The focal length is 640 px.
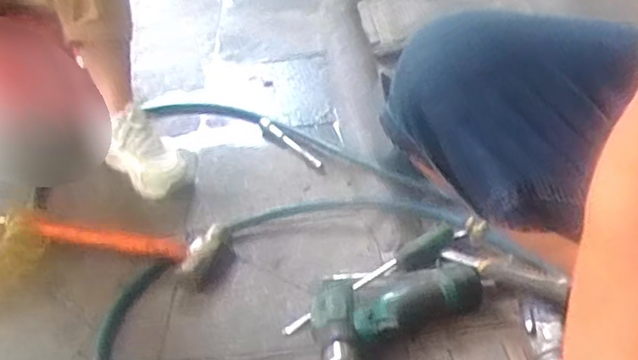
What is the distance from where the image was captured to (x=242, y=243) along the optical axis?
0.975 metres

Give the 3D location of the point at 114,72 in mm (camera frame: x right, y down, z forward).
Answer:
(-333, -175, 1052)

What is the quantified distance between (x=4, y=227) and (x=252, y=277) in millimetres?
368

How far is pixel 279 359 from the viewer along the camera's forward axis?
2.451ft

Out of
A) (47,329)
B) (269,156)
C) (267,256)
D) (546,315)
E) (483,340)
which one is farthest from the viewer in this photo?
(269,156)

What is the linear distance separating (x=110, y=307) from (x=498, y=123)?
2.075ft

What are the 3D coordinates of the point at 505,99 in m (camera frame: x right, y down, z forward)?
(0.116, -0.050, 0.403)

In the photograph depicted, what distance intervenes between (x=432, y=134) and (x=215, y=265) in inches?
21.33

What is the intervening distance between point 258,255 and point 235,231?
0.072 meters

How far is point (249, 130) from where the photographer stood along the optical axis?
1.222 metres

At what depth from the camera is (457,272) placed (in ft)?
2.514

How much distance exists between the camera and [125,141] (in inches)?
43.01

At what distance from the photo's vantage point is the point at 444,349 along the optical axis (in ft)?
2.360

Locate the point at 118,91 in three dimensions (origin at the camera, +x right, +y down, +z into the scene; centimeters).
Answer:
(-32.9, -14.5, 105.7)

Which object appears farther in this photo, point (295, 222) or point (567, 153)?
point (295, 222)

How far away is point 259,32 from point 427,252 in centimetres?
88.2

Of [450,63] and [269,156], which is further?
[269,156]

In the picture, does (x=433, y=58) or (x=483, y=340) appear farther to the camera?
(x=483, y=340)

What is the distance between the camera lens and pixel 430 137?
424 mm

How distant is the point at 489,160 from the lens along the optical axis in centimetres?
40.5

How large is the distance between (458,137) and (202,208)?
0.694m

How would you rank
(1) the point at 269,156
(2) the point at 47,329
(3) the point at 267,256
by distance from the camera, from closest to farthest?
(2) the point at 47,329 < (3) the point at 267,256 < (1) the point at 269,156

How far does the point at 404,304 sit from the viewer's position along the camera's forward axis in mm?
748
